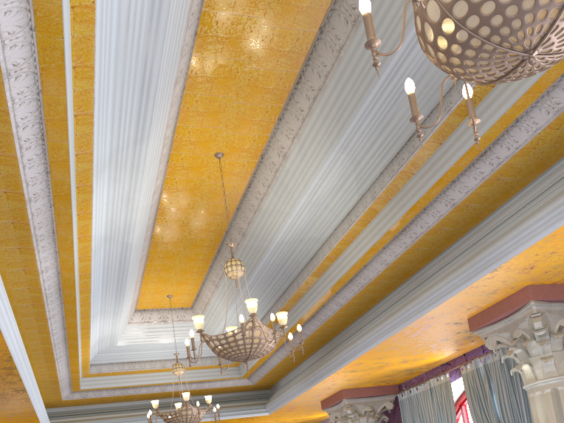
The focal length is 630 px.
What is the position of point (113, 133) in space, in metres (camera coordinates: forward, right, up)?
(5.14, -1.26, 0.54)

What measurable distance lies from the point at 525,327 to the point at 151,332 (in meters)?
6.21

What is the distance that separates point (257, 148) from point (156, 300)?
4.28 metres

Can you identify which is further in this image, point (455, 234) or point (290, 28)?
point (455, 234)

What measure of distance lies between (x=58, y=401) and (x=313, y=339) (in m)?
4.68

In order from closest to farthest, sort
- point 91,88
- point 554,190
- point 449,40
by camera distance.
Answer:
point 449,40 < point 91,88 < point 554,190

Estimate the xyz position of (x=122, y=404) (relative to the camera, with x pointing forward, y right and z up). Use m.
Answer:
(11.27, -2.96, -3.45)

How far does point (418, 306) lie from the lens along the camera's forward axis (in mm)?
6532

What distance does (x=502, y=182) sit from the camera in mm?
5326

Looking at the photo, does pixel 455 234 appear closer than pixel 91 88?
No

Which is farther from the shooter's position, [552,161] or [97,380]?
[97,380]

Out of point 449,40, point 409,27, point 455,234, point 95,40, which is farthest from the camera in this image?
point 455,234

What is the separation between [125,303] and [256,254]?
215cm

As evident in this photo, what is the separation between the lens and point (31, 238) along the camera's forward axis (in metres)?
5.03

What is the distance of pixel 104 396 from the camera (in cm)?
1061

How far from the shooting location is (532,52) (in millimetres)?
2313

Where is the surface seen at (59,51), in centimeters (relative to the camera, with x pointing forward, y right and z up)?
(354, -110, 75)

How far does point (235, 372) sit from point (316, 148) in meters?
6.29

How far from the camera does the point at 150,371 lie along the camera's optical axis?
10.7 m

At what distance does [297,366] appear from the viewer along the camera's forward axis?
1056 cm

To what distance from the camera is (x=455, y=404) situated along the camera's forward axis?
9.59 metres

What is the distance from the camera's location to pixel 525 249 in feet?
17.0

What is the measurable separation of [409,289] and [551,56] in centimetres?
511
